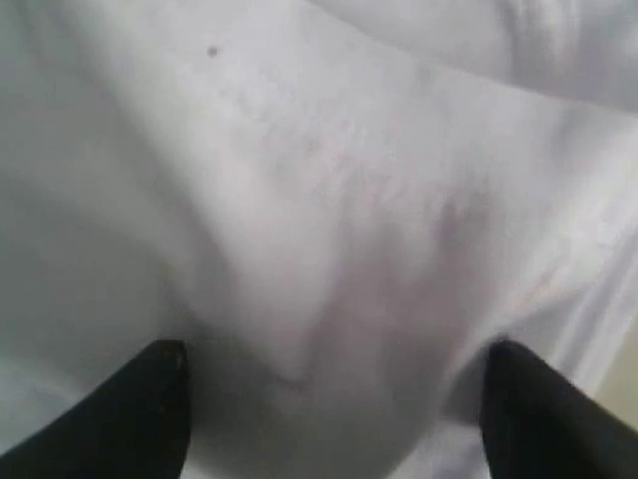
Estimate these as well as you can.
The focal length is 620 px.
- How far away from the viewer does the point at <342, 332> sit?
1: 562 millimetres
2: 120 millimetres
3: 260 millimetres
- 2
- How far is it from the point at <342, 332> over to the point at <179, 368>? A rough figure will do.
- 31 millimetres
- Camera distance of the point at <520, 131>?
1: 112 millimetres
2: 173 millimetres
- 1
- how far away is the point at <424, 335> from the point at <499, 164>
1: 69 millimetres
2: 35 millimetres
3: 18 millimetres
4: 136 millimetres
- 2
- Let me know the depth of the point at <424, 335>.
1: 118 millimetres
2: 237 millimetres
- 1
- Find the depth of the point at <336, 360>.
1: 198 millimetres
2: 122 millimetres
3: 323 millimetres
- 2
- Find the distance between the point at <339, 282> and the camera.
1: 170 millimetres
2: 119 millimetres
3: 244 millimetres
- 2
